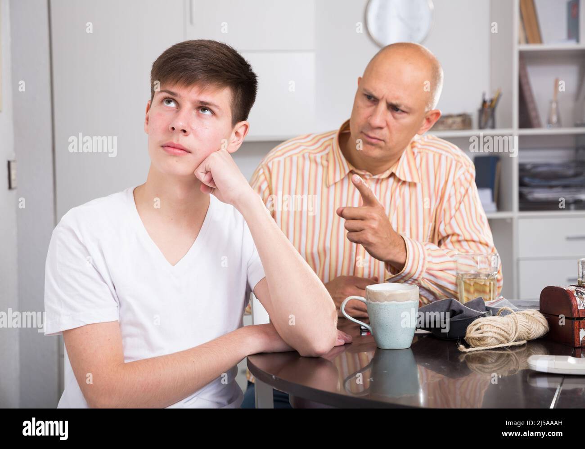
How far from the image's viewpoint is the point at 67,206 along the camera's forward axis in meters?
2.71

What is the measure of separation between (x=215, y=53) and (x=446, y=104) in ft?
7.30

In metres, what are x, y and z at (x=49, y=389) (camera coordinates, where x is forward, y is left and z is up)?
(2.69, 1.11, -0.75)

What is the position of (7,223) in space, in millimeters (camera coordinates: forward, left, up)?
(2441, 1181, 5)

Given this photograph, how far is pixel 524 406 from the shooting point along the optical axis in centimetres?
82

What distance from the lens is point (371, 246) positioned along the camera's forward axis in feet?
4.69

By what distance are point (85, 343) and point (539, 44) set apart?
281 centimetres

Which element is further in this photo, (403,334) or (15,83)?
(15,83)

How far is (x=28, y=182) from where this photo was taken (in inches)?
105

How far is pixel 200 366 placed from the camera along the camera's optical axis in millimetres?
1078

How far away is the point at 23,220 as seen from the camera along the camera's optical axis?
2.63 meters

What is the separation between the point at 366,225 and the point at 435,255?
26 centimetres

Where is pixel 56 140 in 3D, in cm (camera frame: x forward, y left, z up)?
(269, 108, 38)

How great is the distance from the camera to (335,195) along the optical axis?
1.86 metres

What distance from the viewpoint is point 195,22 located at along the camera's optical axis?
270 centimetres

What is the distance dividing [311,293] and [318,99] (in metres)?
2.15

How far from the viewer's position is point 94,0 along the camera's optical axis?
265cm

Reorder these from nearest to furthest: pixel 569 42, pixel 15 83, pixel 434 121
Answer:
pixel 434 121 → pixel 15 83 → pixel 569 42

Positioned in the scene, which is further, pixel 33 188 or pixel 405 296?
pixel 33 188

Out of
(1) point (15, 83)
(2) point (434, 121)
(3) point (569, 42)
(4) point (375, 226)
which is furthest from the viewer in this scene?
(3) point (569, 42)

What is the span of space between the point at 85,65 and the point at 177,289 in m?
1.85

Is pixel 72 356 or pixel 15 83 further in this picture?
pixel 15 83

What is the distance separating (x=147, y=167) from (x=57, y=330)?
176 centimetres
